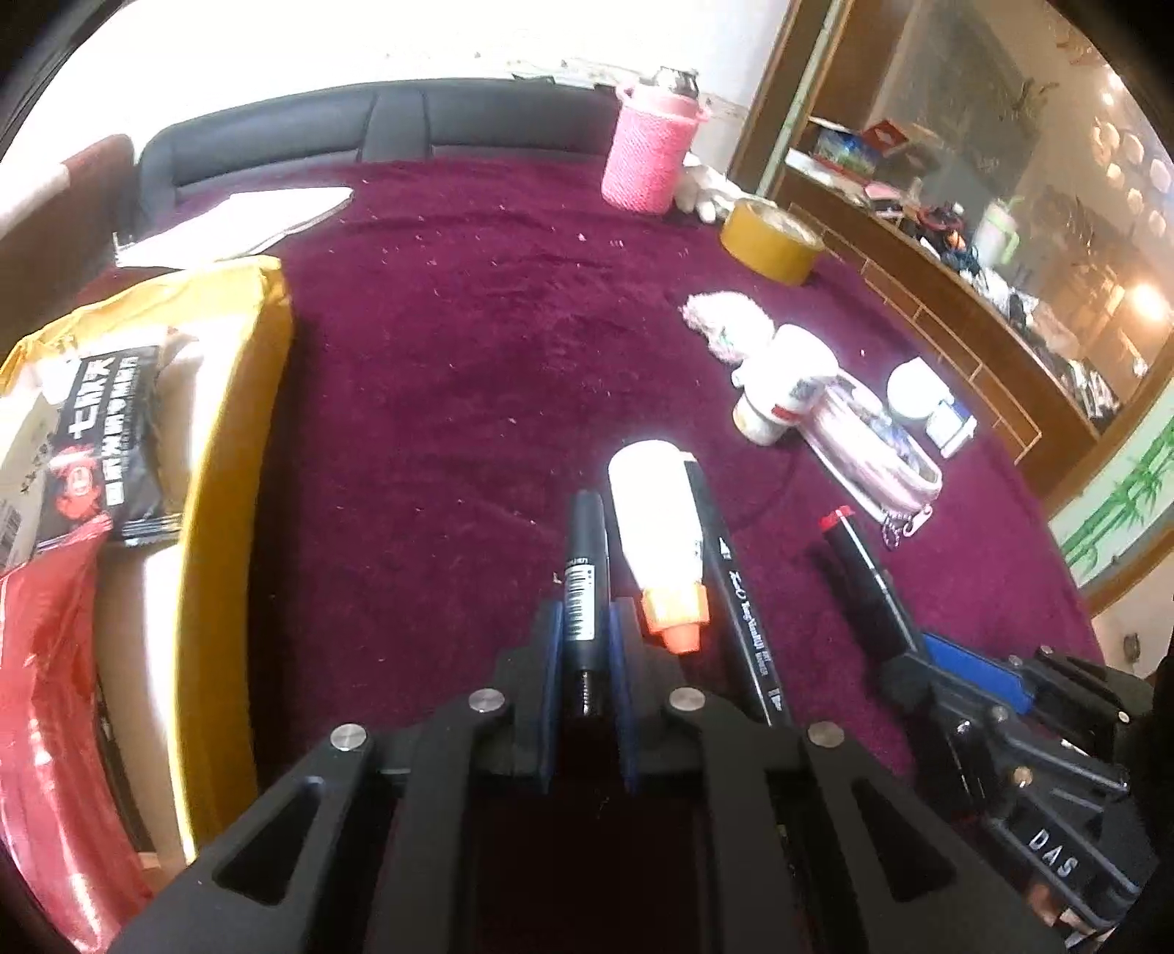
the white glue bottle len: 7.2 cm
object width the white glue bottle: 2.6 cm
the long black marker located at <585, 577>_width: 1.2 cm
the long black marker located at <585, 577> → the white glue bottle located at <658, 521> length: 3.2 cm
the white glue bottle depth estimate: 14.3 cm
